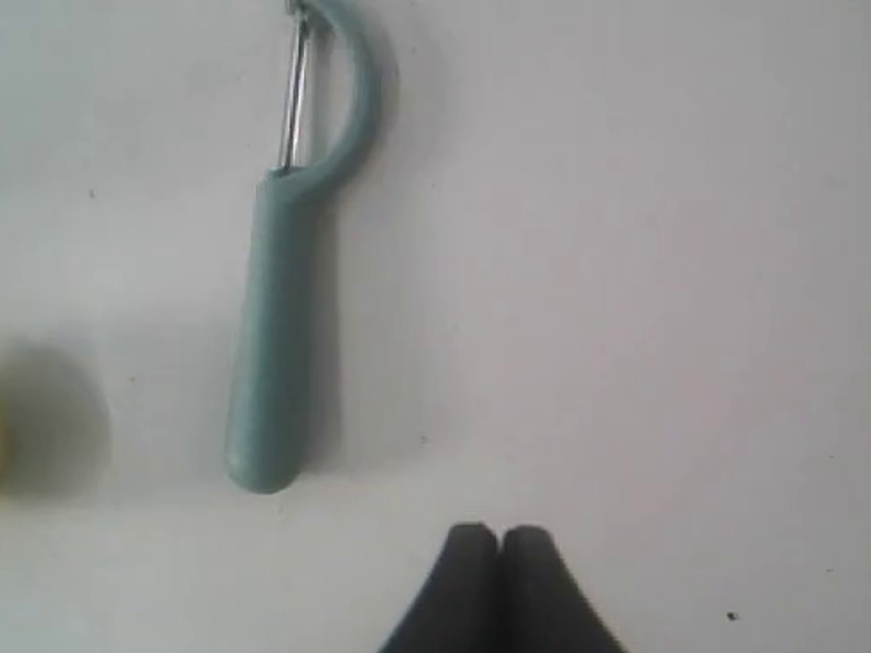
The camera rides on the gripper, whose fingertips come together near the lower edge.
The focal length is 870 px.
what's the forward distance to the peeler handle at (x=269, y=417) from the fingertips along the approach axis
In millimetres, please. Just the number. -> 149
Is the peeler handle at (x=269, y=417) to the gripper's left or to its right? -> left
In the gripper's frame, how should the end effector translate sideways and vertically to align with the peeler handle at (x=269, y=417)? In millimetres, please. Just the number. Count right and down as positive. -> -68, 29
